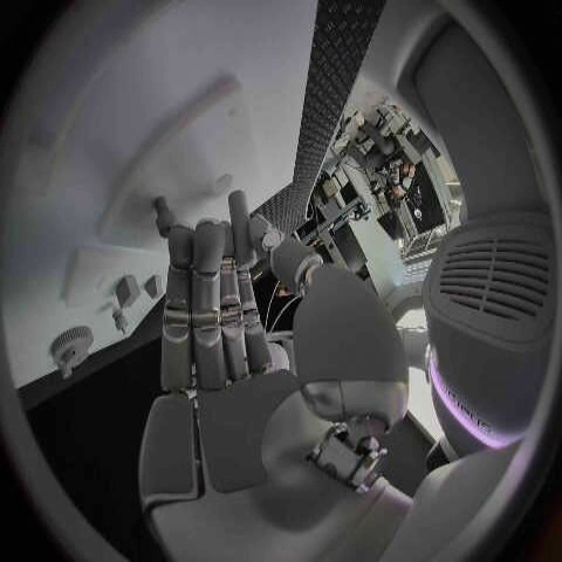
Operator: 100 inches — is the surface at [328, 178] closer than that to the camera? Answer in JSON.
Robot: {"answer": true}
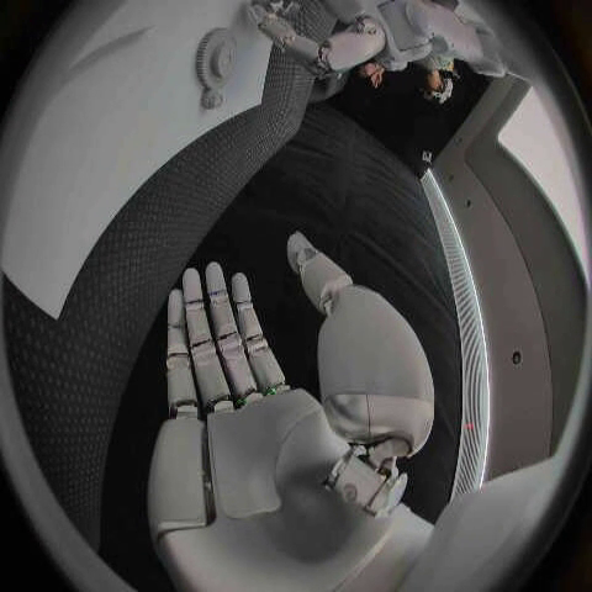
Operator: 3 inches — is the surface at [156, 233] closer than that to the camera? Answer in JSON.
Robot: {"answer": false}
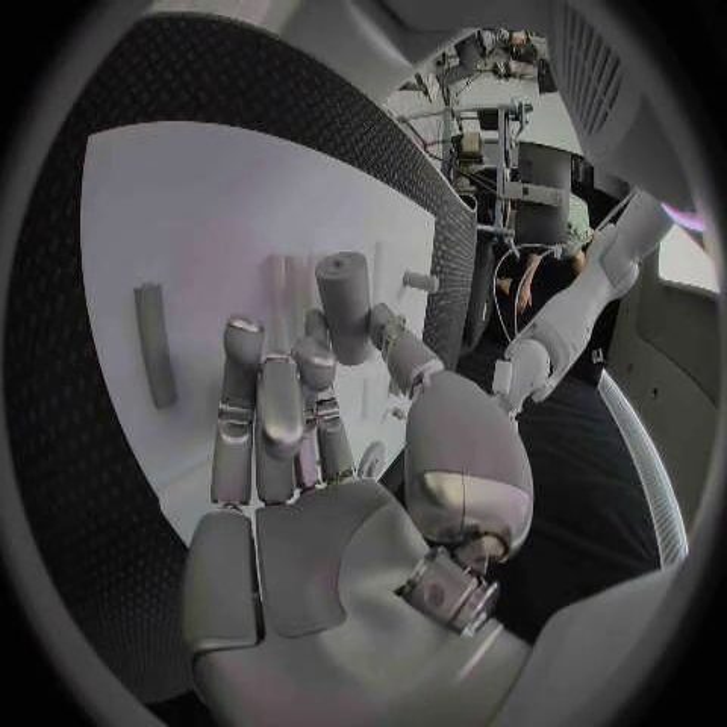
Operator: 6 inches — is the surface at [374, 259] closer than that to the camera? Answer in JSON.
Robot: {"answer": false}
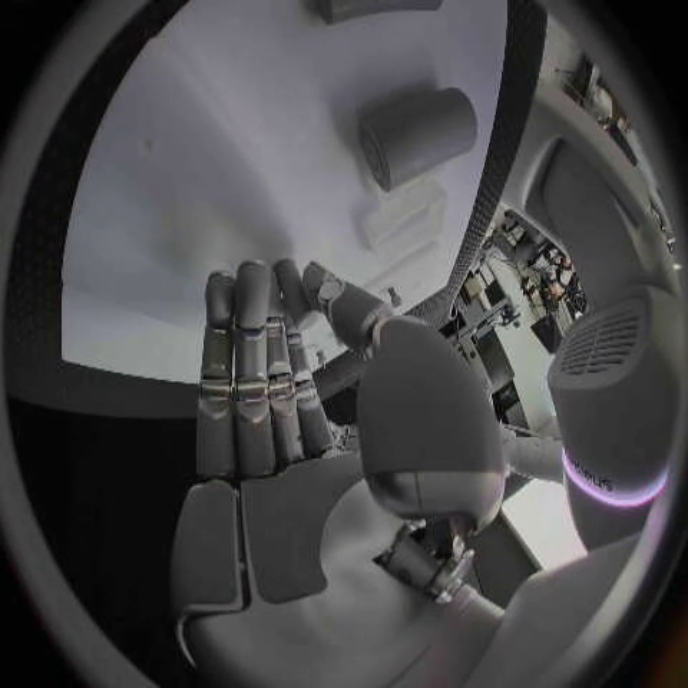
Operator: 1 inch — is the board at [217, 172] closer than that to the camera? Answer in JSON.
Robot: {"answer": false}
